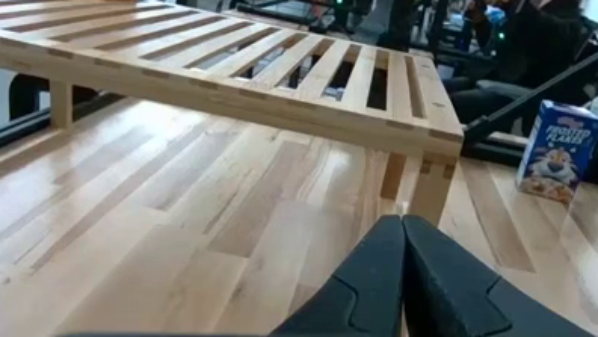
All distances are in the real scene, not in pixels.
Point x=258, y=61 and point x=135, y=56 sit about 0.084 m from each other.
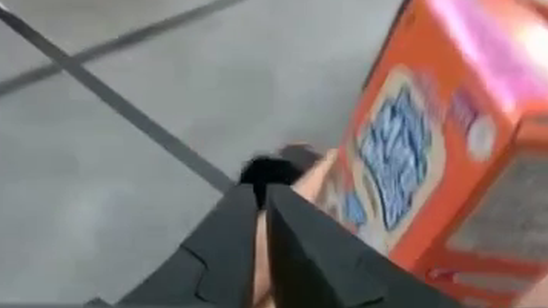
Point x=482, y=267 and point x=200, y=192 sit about 1.424 m from each other.
